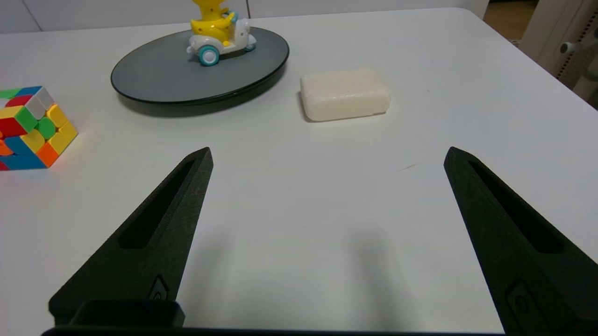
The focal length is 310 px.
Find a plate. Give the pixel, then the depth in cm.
(163,74), 42 cm

